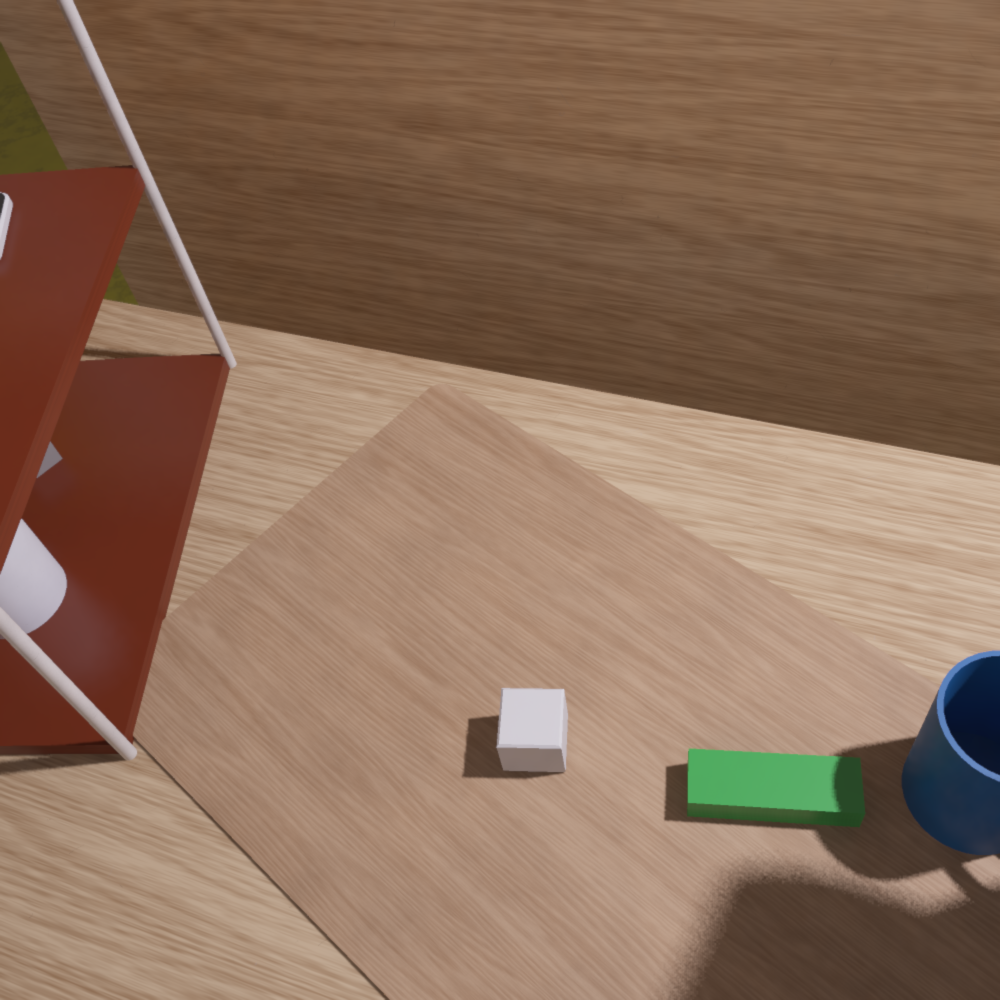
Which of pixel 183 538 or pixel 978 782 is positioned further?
pixel 183 538

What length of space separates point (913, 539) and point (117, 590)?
0.545 meters

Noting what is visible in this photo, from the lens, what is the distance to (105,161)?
1.075 meters

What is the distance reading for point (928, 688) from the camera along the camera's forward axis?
0.653 metres

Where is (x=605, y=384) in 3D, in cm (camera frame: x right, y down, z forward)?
(10.6, -11.6, 108.4)

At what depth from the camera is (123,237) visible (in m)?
0.709

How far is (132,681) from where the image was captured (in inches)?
27.92

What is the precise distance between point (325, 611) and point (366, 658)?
49 mm

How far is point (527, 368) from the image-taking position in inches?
43.53

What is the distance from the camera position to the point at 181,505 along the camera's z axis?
79.3cm

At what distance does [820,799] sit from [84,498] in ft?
1.829

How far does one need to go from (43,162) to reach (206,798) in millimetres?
2480

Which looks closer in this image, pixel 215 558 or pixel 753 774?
pixel 753 774

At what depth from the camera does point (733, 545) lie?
2.406ft

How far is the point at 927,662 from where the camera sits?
26.25 inches

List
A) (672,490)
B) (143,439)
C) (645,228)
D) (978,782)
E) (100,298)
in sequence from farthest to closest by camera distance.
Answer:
(645,228) > (143,439) > (672,490) > (100,298) > (978,782)

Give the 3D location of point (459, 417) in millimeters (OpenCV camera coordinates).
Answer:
(-31, -63, 827)
